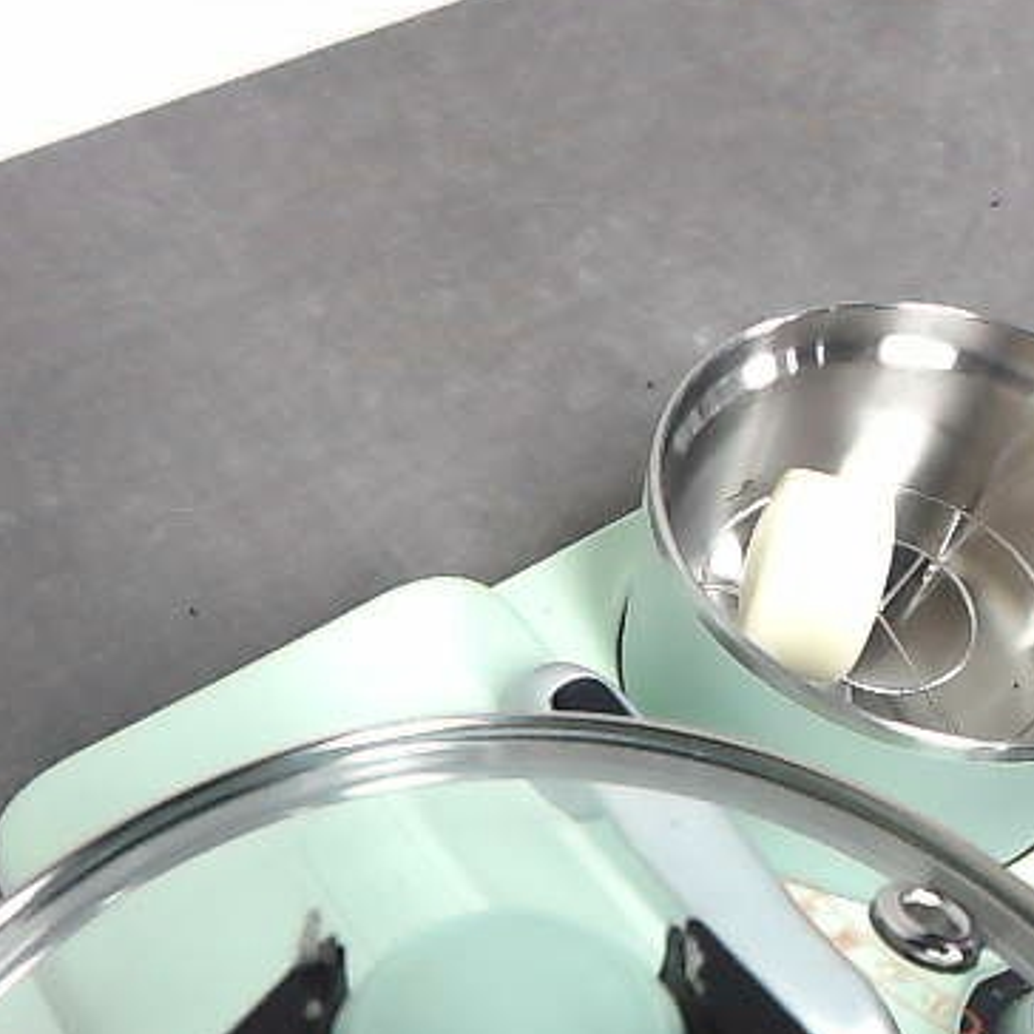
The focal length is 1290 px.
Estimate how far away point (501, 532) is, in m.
0.521
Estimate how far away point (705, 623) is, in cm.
33.1
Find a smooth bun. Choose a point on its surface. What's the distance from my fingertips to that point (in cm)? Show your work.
Where the fingertips would meet: pixel (520, 976), depth ≈ 12.3 cm
Smooth bun: pixel (822, 572), depth ≈ 36.3 cm
Forward = object depth - fingertip depth = 36.3 - 12.3 = 24.0 cm
Right of the fingertips ≈ 8.7 cm
Down from the fingertips ≈ -5.6 cm
Straight-line distance = √(forward² + right² + down²) = √(24.0² + 8.7² + (-5.6)²) = 26.1 cm
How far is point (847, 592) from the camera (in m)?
0.361
